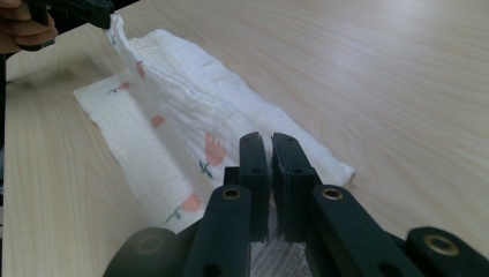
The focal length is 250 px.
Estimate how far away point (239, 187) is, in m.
0.07
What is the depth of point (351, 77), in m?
0.24
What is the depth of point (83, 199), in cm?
20.0
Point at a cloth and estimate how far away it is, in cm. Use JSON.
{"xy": [173, 110], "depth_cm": 19.2}
